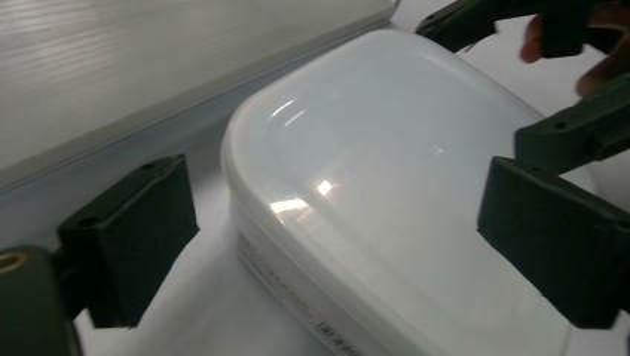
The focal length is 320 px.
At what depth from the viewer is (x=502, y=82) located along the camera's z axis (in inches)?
11.21

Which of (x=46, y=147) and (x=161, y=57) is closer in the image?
(x=46, y=147)

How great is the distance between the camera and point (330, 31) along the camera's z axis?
0.23 meters

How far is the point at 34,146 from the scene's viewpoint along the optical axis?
0.13 m

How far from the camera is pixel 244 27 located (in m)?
0.20

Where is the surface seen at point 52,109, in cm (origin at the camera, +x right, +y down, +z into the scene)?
(-11.2, -3.0, 13.7)

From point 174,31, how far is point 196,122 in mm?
58

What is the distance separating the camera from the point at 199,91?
0.554 ft

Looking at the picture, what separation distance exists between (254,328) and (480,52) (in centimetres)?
31.2

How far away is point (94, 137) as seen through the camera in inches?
5.43

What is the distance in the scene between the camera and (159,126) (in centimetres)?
16.5

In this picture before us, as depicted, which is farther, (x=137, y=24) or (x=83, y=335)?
(x=137, y=24)

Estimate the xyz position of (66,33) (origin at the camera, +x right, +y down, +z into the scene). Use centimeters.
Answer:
(-12.6, -7.4, 16.2)

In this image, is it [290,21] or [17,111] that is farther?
[290,21]

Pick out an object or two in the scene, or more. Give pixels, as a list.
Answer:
- container (387, 171)

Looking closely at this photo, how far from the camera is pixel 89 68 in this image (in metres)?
0.15

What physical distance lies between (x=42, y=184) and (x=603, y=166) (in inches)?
14.39

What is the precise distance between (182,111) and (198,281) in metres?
0.09
